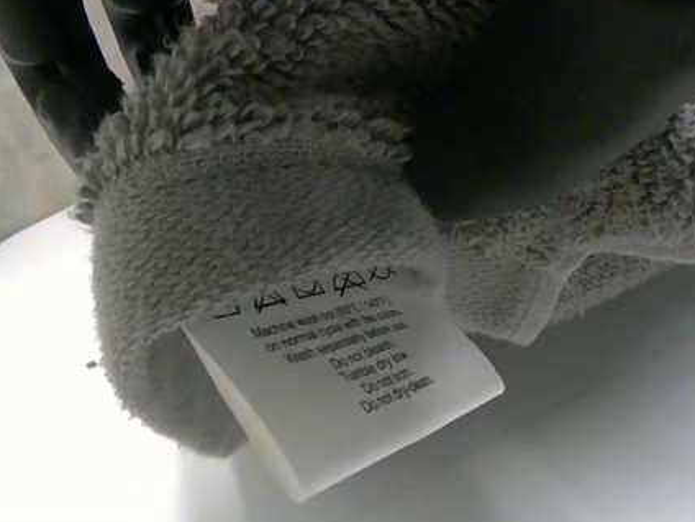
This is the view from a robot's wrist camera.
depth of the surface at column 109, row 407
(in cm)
The camera is 31.4 centimetres from the surface at column 109, row 407.

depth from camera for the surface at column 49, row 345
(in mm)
About 400 millimetres from the camera.

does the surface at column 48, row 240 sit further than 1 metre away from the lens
no

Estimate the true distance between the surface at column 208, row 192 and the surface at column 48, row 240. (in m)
Roughly 0.563 metres in a straight line.

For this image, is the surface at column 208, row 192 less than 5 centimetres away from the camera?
no

